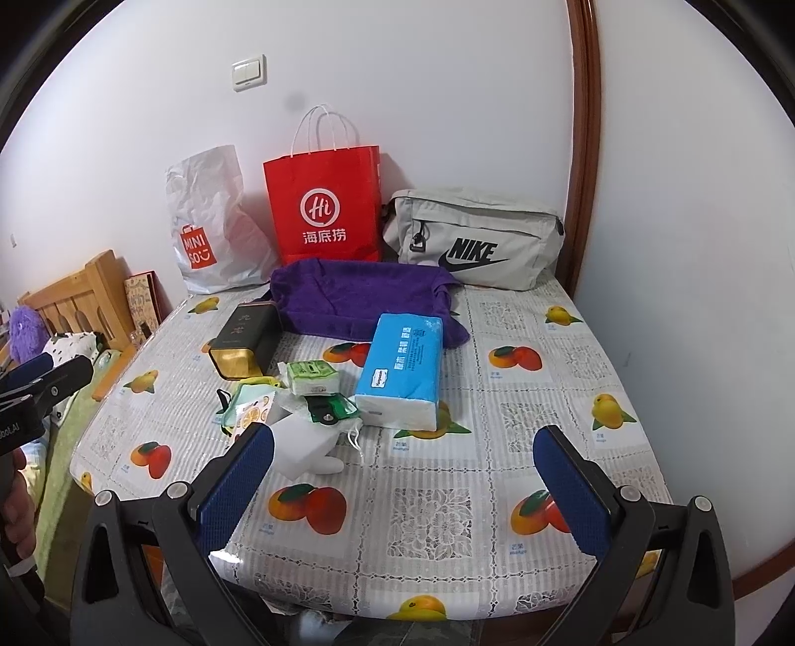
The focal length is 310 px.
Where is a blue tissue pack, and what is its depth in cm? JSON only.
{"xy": [402, 370], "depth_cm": 33.9}
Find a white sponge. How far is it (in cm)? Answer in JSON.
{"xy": [305, 444], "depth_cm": 28.3}
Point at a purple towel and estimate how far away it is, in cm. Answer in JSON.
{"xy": [358, 293], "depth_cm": 58.6}
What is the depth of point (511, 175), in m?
0.637
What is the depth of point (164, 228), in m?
0.674
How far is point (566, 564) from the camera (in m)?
0.201
